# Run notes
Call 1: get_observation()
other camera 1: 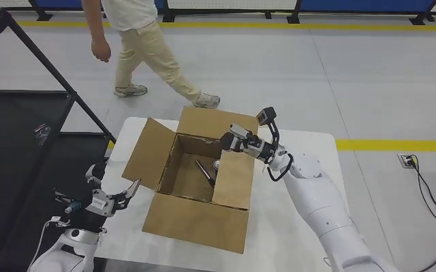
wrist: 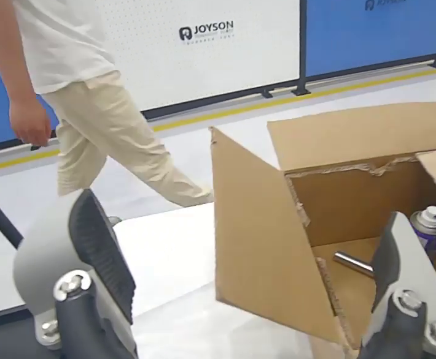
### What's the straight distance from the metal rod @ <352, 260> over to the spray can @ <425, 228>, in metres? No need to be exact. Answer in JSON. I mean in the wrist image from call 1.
{"estimate_m": 0.1}

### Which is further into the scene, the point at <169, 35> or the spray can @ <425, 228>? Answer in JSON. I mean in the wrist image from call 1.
{"estimate": "point at <169, 35>"}

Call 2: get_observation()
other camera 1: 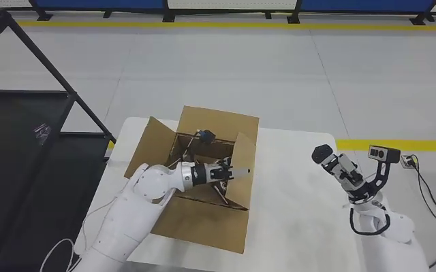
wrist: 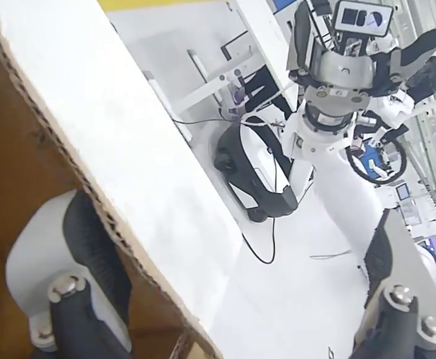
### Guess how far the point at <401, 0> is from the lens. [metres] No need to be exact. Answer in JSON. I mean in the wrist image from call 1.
{"estimate_m": 2.2}

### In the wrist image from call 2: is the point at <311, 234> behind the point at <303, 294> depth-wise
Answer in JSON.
{"estimate": true}

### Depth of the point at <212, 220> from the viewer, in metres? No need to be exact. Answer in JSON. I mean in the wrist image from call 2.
{"estimate_m": 0.6}

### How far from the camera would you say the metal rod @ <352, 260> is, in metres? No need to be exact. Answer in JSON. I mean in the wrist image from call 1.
{"estimate_m": 0.4}

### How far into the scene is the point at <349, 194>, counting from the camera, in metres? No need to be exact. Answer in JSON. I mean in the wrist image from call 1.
{"estimate_m": 0.4}

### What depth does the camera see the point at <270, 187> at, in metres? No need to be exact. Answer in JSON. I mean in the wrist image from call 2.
{"estimate_m": 1.9}

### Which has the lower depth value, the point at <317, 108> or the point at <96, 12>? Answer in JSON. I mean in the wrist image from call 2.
{"estimate": "point at <317, 108>"}

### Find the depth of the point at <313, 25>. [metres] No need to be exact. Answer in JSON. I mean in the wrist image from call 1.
{"estimate_m": 2.2}

